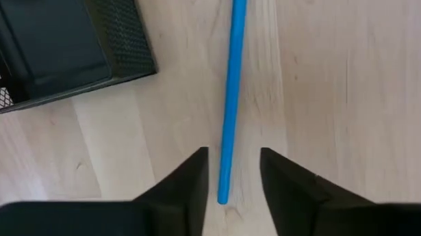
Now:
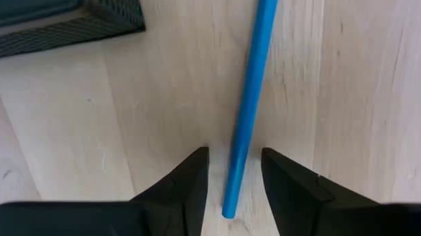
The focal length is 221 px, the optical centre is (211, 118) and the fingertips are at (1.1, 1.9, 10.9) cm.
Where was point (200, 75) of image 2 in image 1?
[195, 99]
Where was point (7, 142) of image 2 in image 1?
[80, 145]
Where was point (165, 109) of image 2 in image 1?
[173, 123]
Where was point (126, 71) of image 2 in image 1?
[148, 99]
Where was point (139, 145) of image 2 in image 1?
[159, 149]
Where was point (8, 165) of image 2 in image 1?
[79, 159]
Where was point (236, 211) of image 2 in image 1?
[228, 197]
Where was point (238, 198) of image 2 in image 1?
[229, 187]
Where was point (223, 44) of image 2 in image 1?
[207, 78]
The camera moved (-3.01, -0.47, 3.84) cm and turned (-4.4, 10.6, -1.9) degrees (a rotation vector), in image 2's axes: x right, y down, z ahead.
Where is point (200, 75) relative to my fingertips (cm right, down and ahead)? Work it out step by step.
In image 1: (195, 99)
Lens distortion: small
Without the rotation = (195, 99) rotated by (4.4, -10.6, 1.9) degrees = (153, 80)
Disparity in x = 153 − 200 = -47 px
Pixels from centre = 153 − 211 = -58 px
Depth = (focal length × move right − pixels from centre × move ahead) ÷ disparity = (221 × (-3.01) − (-58) × 3.84) ÷ (-47) = (-665.21 − (-222.72)) ÷ (-47) = -442.49 ÷ (-47) = 9.4 cm
Right of the camera = (x − centre x) × depth ÷ focal length = (200 − 211) × 9.4 ÷ 221 = -0.5 cm
Down from the camera = (y − centre y) × depth ÷ focal length = (75 − 118) × 9.4 ÷ 221 = -1.8 cm
From the fingertips = (right, down, depth) − fingertips = (-0.5, -1.8, 9.4) − (1.1, 1.9, 10.9) = (-1.6, -3.7, -1.5) cm
Between the fingers? no
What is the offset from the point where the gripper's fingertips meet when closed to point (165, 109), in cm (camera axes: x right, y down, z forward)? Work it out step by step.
In image 1: (173, 123)
Lens distortion: small
Without the rotation = (173, 123) rotated by (4.4, -10.6, 1.9) degrees = (129, 104)
Disparity in x = 129 − 165 = -36 px
Pixels from centre = 129 − 211 = -82 px
Depth = (focal length × move right − pixels from centre × move ahead) ÷ disparity = (221 × (-3.01) − (-82) × 3.84) ÷ (-36) = (-665.21 − (-314.88)) ÷ (-36) = -350.33 ÷ (-36) = 9.7 cm
Right of the camera = (x − centre x) × depth ÷ focal length = (165 − 211) × 9.7 ÷ 221 = -2.0 cm
Down from the camera = (y − centre y) × depth ÷ focal length = (109 − 118) × 9.7 ÷ 221 = -0.4 cm
From the fingertips = (right, down, depth) − fingertips = (-2.0, -0.4, 9.7) − (1.1, 1.9, 10.9) = (-3.1, -2.3, -1.2) cm
Between the fingers? no
